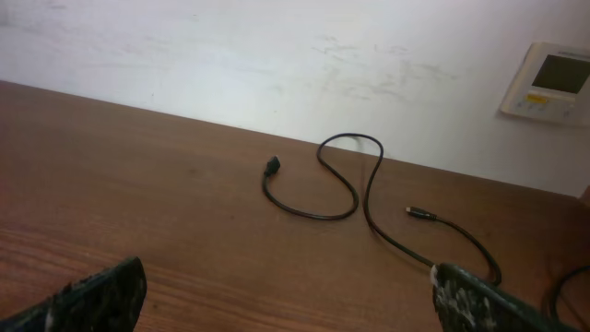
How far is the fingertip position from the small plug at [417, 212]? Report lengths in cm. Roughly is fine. ~41 cm
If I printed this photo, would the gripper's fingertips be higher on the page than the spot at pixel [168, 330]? yes
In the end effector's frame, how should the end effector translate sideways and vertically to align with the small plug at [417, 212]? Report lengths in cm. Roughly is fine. right by 19 cm, down by 18 cm
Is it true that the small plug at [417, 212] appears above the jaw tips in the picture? yes
